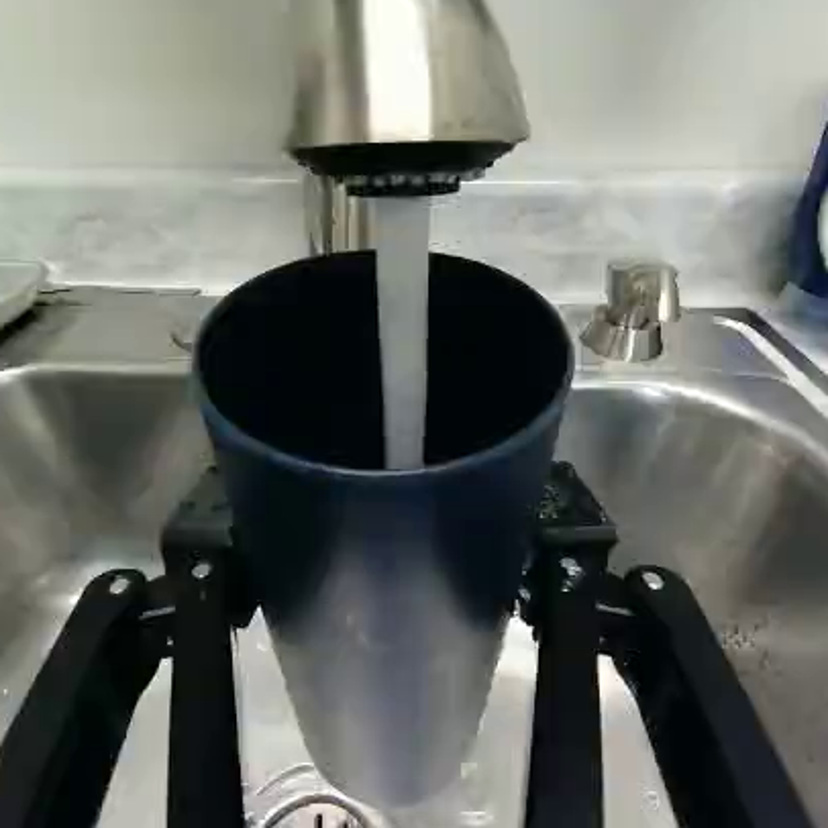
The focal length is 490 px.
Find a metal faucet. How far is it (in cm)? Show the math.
Position in the image: (623, 329)
Edge pixels: (616, 360), (655, 261)
Apparent size = √((655 - 616)² + (360 - 261)²) = 106 px
Actual size ≈ 6.9 cm
Distance from the camera = focal length · actual size / apparent size = 490 · 6.9 / 106 = 31.9 cm
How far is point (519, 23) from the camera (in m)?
0.338
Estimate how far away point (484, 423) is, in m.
0.133
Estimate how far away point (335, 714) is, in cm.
11.5
